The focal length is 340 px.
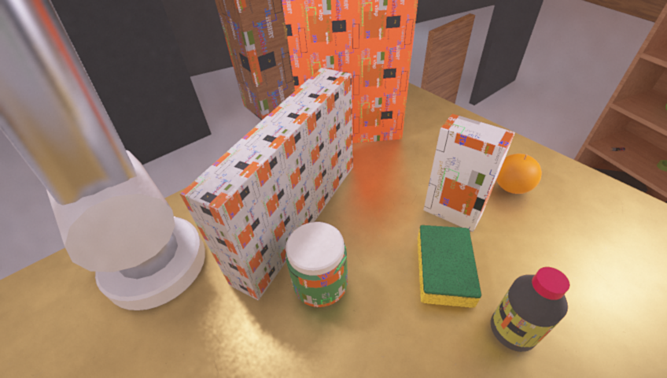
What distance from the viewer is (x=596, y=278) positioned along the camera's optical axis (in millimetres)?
468

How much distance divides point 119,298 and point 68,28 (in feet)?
4.667

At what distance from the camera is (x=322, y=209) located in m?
0.581

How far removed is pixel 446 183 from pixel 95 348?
0.522 m

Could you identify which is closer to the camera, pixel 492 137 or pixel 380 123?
pixel 492 137

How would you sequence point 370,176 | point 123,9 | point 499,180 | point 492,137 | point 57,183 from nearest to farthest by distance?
1. point 57,183
2. point 492,137
3. point 499,180
4. point 370,176
5. point 123,9

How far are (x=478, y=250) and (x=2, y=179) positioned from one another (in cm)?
239.0

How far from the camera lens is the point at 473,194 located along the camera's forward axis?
48.6cm

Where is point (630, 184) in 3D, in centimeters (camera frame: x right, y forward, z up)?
(127.9, 146.3, 1.9)

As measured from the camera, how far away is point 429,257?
46.6cm

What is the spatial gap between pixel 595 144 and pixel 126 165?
5.686ft

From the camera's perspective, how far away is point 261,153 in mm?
392

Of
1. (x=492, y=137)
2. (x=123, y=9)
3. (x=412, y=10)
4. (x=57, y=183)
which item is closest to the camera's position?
(x=57, y=183)

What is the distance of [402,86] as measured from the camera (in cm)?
61.9

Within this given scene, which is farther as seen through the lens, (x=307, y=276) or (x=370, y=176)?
(x=370, y=176)

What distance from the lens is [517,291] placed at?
14.38 inches

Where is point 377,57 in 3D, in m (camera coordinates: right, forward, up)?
(0.074, 0.577, 0.224)

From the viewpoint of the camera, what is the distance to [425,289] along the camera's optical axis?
1.425 feet

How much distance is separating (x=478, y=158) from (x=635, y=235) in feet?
0.971

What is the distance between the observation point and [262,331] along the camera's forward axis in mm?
440

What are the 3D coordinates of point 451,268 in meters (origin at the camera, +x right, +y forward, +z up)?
(0.157, 0.453, -0.106)

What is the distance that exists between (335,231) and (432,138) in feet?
1.233

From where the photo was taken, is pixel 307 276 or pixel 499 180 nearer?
pixel 307 276
